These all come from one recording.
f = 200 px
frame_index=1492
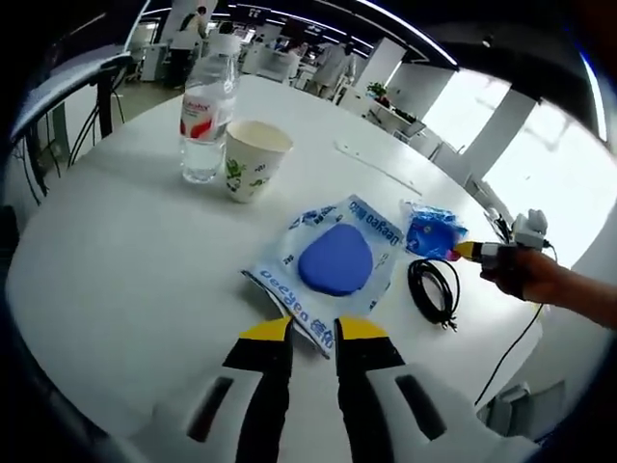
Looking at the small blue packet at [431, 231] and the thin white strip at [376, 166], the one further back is the thin white strip.
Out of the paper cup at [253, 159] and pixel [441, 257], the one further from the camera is pixel [441, 257].
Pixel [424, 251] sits 31.0 centimetres from the camera.
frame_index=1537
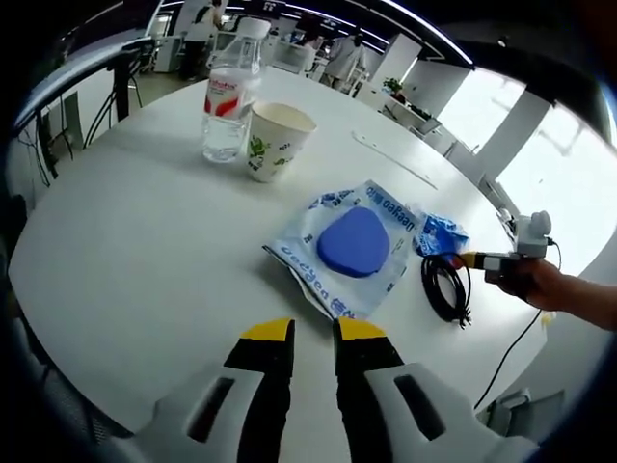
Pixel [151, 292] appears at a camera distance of 11.5 centimetres.
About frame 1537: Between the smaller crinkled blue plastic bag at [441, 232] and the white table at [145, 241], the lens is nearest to the white table.
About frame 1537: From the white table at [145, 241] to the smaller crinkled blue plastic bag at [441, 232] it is 41.0 centimetres.
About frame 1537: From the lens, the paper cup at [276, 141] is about 18.8 centimetres away.
